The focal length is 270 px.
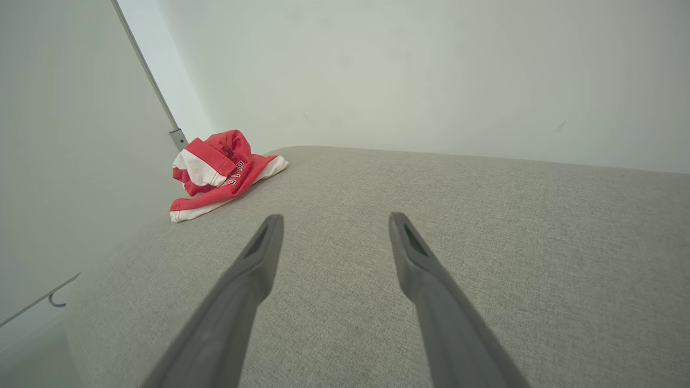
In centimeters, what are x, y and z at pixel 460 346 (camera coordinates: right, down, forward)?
(2.7, 3.1, 6.1)

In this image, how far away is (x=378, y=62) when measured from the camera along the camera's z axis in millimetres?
554

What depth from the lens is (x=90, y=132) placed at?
2.687ft

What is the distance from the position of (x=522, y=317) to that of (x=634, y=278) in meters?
0.085

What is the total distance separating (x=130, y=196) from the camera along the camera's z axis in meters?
0.937

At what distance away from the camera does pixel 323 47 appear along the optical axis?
0.614 m

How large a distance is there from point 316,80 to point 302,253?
55.5 centimetres

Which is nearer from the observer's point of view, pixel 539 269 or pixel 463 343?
pixel 463 343

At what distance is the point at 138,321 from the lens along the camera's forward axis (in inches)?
10.34

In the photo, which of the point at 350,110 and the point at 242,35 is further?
the point at 242,35

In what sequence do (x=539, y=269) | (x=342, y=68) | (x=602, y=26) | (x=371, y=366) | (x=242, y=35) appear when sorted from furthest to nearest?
(x=242, y=35) > (x=342, y=68) > (x=602, y=26) > (x=539, y=269) > (x=371, y=366)

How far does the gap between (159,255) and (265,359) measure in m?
0.247

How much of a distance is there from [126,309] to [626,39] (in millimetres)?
718

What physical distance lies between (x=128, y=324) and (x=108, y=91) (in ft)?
3.081

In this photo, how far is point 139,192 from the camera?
3.128 ft

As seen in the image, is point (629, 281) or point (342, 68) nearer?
point (629, 281)

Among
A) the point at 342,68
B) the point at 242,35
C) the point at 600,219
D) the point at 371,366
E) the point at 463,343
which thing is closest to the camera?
the point at 463,343

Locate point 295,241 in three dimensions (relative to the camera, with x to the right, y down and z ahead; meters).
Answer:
(-0.054, 0.030, 0.284)

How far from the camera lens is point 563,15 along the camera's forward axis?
1.184ft

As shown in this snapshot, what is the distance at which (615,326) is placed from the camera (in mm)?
148

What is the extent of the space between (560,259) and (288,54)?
73.4cm

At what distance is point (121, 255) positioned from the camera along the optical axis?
0.380 metres

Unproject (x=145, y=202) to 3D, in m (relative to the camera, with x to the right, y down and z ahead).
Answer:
(-0.750, -0.043, 0.975)
